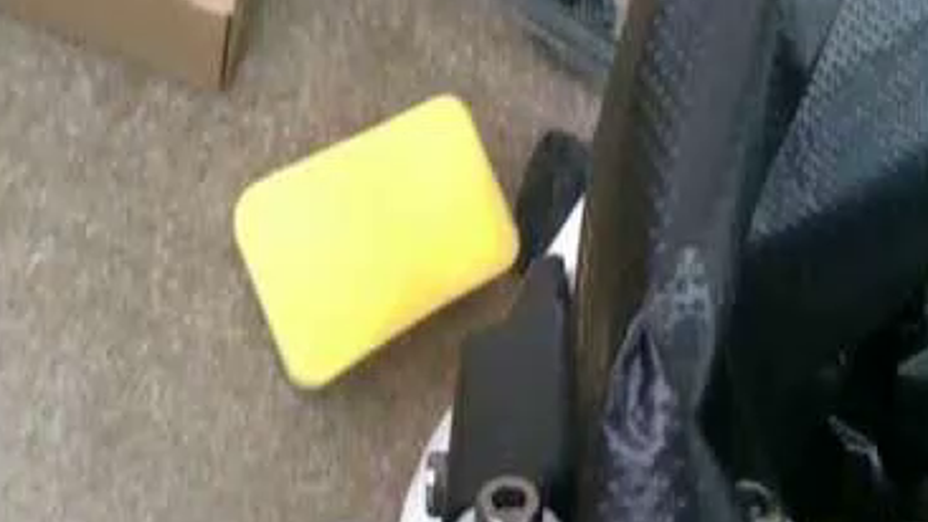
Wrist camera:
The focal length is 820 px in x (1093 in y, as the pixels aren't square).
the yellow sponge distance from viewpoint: 0.357 m
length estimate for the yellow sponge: 0.115 m
